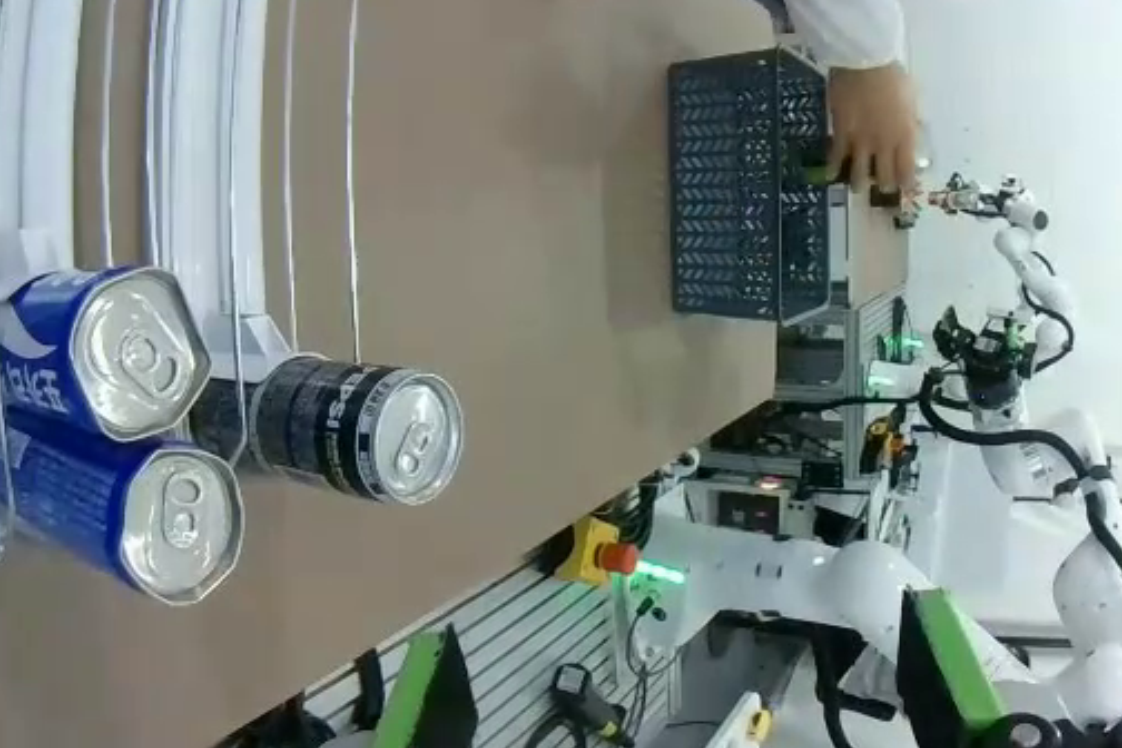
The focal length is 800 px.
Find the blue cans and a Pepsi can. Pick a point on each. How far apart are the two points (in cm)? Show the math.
Blue cans: pixel (125, 352), depth ≈ 20.0 cm
Pepsi can: pixel (359, 430), depth ≈ 29.8 cm
Gap in the image plane ≈ 4.7 cm
Depth gap = 29.8 - 20.0 = 9.8 cm
Total distance = √(gap in the image plane² + depth gap²) = √(4.7² + 9.8²) = 10.9 cm
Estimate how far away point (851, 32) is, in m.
0.62
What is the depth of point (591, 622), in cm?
106.1
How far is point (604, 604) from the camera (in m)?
1.09
